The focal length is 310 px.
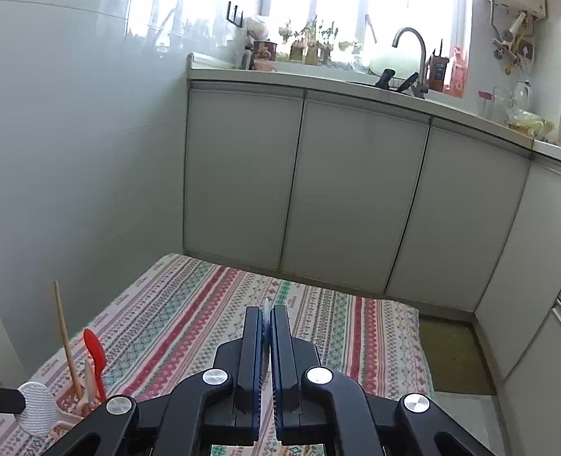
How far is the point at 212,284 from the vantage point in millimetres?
648

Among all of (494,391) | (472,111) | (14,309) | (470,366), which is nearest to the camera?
(14,309)

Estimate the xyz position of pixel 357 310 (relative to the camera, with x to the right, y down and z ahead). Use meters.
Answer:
(0.163, 0.173, 0.628)

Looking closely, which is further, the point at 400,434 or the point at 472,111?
the point at 472,111

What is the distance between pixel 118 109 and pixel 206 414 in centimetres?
80.8

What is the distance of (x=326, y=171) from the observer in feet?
3.264

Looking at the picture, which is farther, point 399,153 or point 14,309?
point 399,153

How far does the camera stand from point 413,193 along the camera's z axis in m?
0.955

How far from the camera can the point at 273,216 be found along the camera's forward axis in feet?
3.589

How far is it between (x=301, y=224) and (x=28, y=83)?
916 mm

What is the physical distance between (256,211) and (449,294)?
0.799 m

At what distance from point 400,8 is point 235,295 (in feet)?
5.362

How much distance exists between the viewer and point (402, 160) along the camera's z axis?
0.925 m

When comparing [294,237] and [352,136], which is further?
[294,237]

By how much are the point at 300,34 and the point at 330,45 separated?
0.530ft

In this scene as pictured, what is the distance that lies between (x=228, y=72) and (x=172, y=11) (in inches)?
11.21

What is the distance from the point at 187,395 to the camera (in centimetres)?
6.9

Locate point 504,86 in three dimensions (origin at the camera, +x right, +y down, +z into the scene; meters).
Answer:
(1.124, -0.709, 1.141)

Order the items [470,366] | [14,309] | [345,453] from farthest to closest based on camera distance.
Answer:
[470,366] → [14,309] → [345,453]

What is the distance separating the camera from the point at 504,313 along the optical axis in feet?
2.749

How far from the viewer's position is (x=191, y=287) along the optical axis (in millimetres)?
626

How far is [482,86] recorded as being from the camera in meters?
1.186

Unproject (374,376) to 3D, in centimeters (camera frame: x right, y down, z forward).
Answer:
(16.0, 24.8, 46.6)
